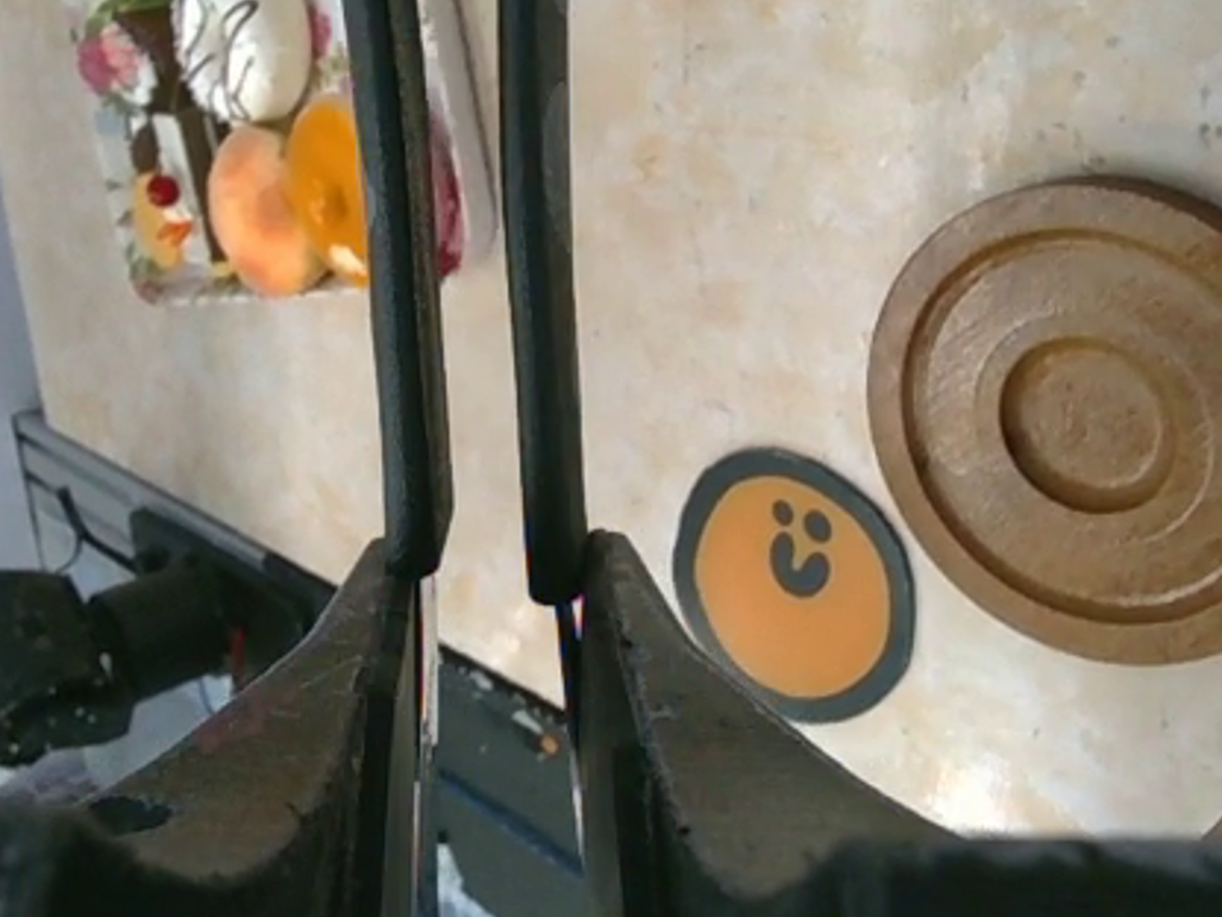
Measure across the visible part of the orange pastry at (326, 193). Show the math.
True size ~ 6.0 cm
Edges: (315, 102), (337, 274)
Size in the image = sqrt((337 - 315)**2 + (274 - 102)**2) = 173 px
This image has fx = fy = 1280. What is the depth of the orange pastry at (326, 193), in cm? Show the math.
Depth = focal length * true size / size in the image = 1280 * 6.0 / 173 = 44.4 cm
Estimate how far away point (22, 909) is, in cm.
3.2
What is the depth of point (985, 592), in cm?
30.9
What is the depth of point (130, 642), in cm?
63.8
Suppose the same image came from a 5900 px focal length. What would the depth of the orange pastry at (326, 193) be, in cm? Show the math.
Depth = focal length * true size / size in the image = 5900 * 6.0 / 173 = 204.6 cm
